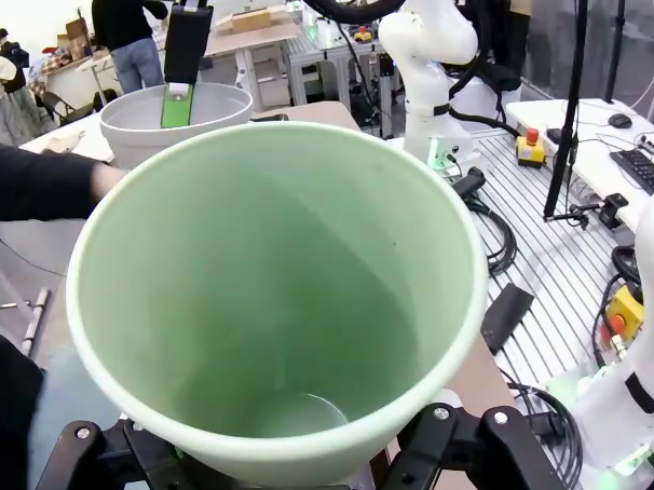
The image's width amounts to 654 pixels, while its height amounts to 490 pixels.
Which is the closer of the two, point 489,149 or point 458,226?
point 458,226

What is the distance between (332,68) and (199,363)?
268.2cm

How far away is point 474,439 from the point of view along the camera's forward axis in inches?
3.52

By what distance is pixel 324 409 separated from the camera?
0.18 metres

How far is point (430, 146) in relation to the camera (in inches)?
37.69

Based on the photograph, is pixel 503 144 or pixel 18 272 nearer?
pixel 503 144

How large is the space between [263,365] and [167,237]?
8.1 centimetres

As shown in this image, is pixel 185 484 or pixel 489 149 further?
pixel 489 149

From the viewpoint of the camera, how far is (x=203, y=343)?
0.436 feet

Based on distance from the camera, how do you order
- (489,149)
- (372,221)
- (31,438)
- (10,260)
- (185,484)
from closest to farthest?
1. (185,484)
2. (372,221)
3. (31,438)
4. (489,149)
5. (10,260)

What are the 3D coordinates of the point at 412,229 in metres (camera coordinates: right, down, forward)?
(0.023, -0.004, 0.105)

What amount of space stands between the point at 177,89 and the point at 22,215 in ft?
1.14

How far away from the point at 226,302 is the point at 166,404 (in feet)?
0.15

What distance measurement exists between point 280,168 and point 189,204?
30mm

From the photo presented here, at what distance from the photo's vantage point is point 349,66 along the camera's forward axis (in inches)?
96.20

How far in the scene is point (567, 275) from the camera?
69.5cm

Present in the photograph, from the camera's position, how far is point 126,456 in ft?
0.28

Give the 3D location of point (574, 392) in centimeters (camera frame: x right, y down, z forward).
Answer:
(38.9, 22.8, 49.7)

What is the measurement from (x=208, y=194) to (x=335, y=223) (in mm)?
41

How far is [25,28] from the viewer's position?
3221 millimetres

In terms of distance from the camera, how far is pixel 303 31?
8.748 feet

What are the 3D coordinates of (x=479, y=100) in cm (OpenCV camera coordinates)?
(93.4, -87.7, 215.8)

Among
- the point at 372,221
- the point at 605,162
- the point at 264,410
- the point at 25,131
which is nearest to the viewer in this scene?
the point at 372,221
